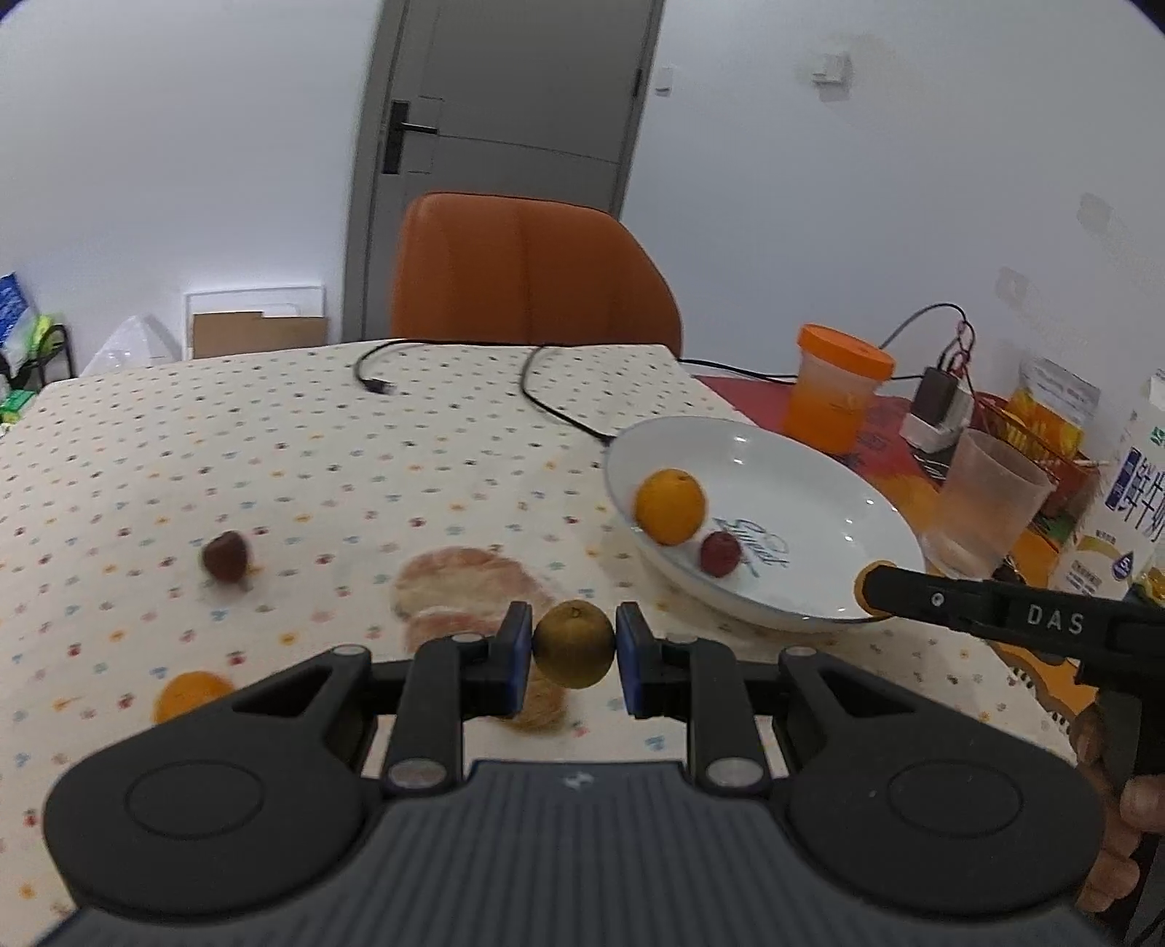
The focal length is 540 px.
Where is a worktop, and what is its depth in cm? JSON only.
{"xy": [218, 451], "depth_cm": 29.9}
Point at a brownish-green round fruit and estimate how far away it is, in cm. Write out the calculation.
Pixel: (573, 653)
Edges: (574, 600), (574, 689)
Size in the image = 689 − 600 = 89 px
Physical size ≈ 2.3 cm
Distance from the camera = focal length × physical size ÷ size in the image = 540 × 2.3 ÷ 89 = 14.0 cm
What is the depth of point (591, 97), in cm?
139.5
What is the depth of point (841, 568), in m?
0.308
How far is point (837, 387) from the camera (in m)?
0.451
